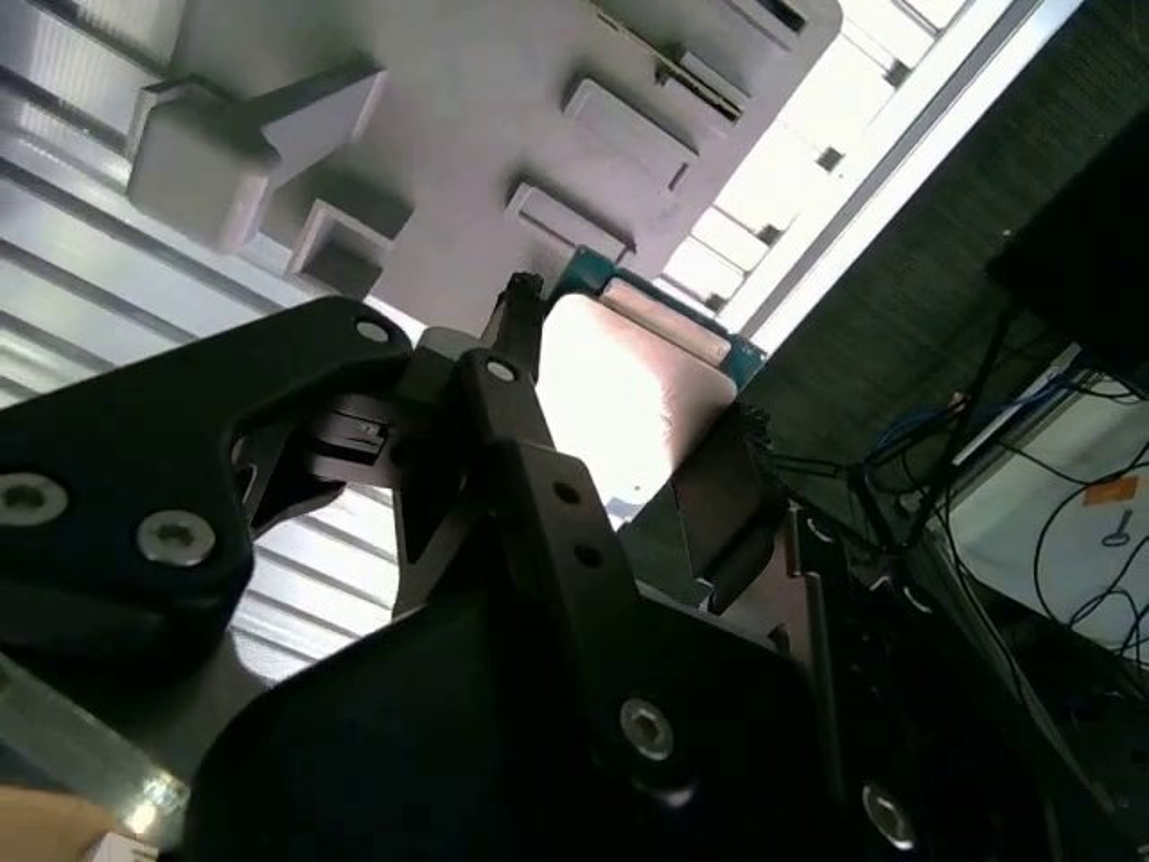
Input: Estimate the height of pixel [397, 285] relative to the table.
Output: It's 0.000 meters up.
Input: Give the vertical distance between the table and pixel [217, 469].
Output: It's 0.258 meters up.
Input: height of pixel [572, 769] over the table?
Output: Its height is 0.280 meters.
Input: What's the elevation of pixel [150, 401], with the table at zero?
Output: It's 0.252 meters up.
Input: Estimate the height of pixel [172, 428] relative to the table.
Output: It's 0.255 meters up.
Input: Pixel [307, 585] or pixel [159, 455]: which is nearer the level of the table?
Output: Pixel [307, 585] is lower.
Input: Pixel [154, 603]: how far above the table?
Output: Its height is 0.275 meters.
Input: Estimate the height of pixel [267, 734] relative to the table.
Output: Its height is 0.282 meters.
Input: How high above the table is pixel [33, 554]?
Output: Its height is 0.275 meters.
